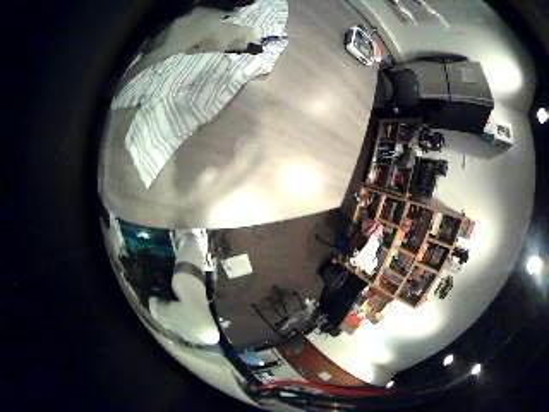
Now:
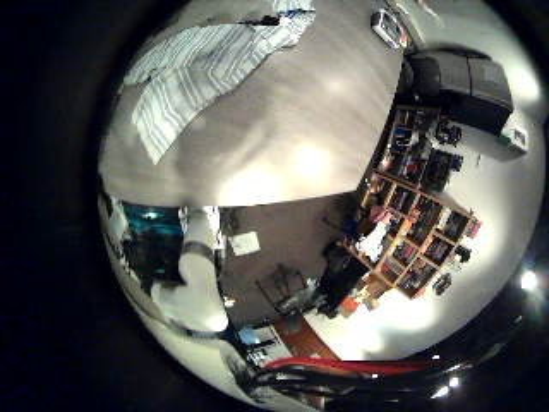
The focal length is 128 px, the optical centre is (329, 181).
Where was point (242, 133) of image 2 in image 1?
[226, 160]
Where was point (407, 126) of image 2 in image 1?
[390, 138]
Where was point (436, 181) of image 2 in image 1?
[424, 188]
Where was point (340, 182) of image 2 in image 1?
[324, 200]
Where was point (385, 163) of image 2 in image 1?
[372, 177]
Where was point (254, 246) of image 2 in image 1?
[247, 268]
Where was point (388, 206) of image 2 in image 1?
[379, 218]
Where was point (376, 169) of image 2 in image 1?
[364, 182]
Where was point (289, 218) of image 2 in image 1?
[280, 239]
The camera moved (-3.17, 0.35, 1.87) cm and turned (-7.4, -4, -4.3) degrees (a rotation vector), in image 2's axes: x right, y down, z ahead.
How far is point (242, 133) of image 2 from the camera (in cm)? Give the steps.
In image 1: (226, 160)
Lens distortion: too large to triangulate
Estimated depth ~ 23.4 cm
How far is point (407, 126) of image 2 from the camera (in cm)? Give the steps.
In image 1: (390, 138)
Lens distortion: too large to triangulate
Estimated depth ~ 177.6 cm
